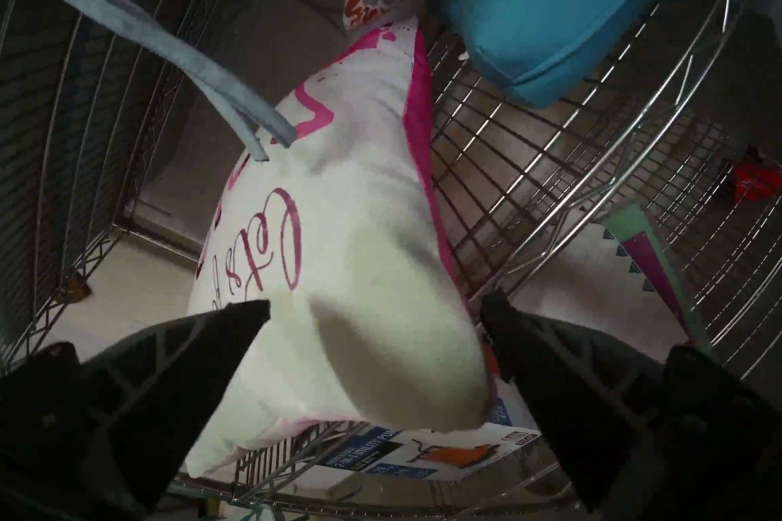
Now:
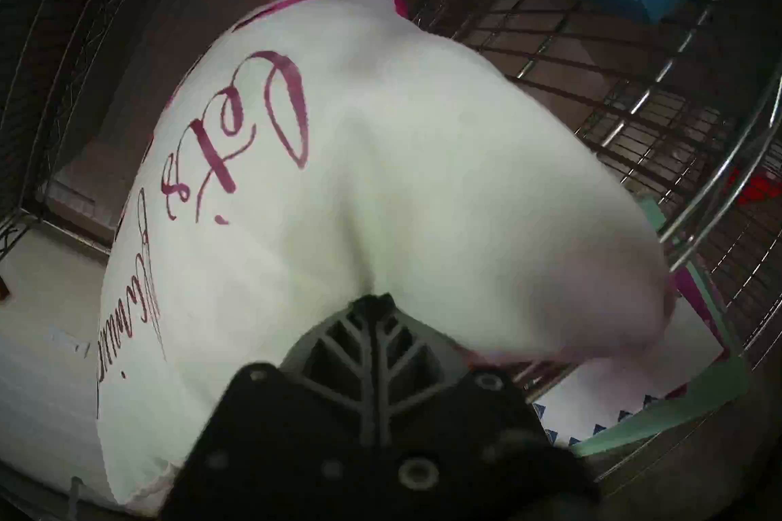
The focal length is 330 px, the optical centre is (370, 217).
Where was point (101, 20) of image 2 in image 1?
[174, 76]
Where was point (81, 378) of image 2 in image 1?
hidden
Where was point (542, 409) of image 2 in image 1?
hidden
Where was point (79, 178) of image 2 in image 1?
[157, 196]
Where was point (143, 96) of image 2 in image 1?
[209, 129]
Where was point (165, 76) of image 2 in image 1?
hidden
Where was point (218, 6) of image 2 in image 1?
[265, 54]
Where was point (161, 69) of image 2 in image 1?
hidden
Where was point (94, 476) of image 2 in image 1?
hidden
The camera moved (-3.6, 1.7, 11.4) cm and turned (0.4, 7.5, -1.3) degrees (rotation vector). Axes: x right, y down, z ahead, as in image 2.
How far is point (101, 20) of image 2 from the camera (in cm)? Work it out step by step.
In image 1: (174, 76)
Lens distortion: too large to triangulate
Depth by eye ~ 35.8 cm
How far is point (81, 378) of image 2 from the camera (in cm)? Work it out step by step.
In image 1: hidden, so can't triangulate
Depth by eye ~ 76.1 cm
